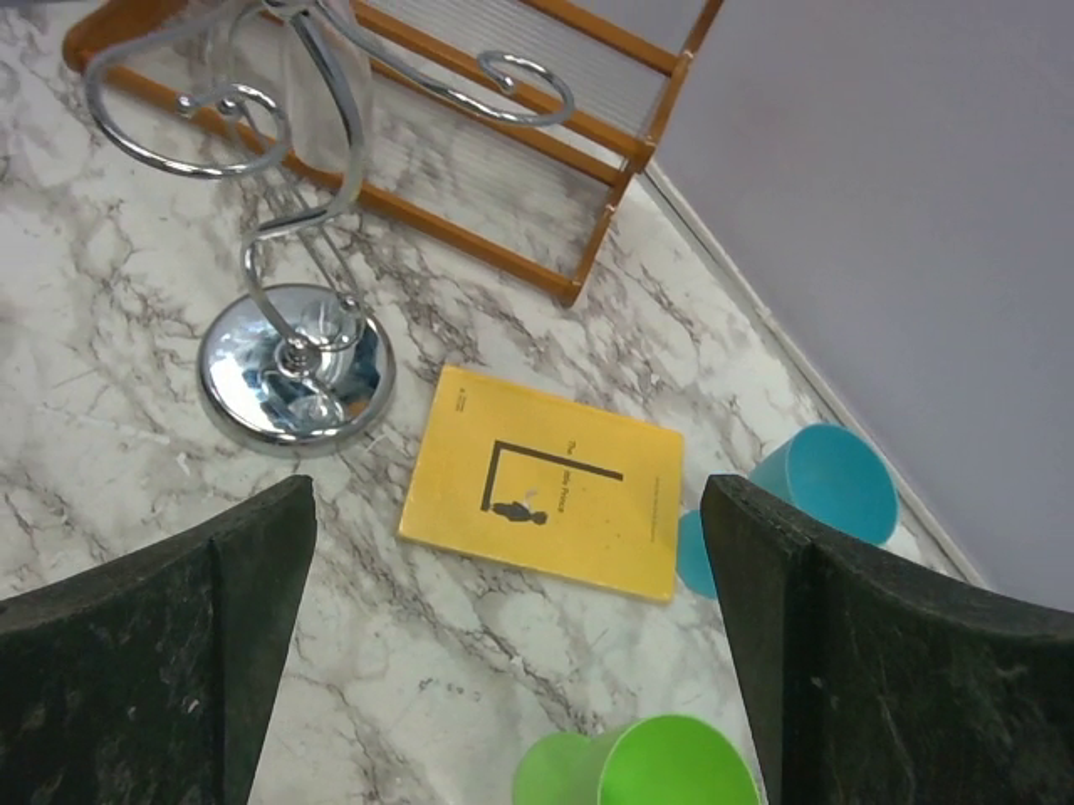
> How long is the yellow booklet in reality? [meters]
0.214 m
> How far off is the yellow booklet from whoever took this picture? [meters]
0.517 m
